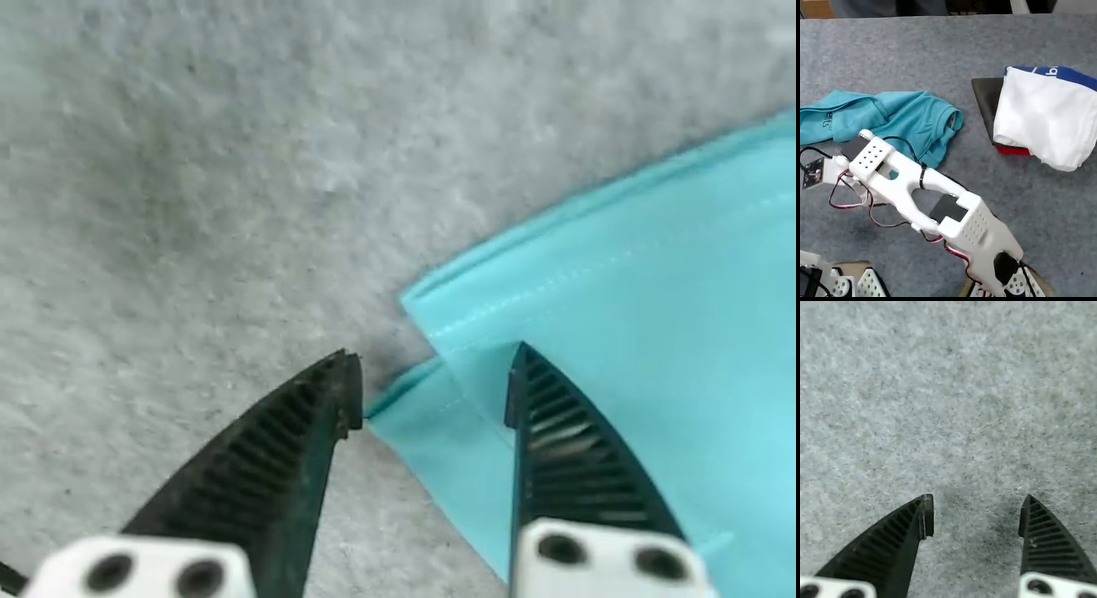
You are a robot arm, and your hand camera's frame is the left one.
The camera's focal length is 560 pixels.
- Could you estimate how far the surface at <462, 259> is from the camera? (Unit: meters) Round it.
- about 0.12m
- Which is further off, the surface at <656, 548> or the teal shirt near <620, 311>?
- the teal shirt near <620, 311>
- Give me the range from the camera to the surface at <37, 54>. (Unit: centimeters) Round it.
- about 10cm
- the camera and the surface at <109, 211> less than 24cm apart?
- yes
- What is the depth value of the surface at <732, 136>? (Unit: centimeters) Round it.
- about 10cm
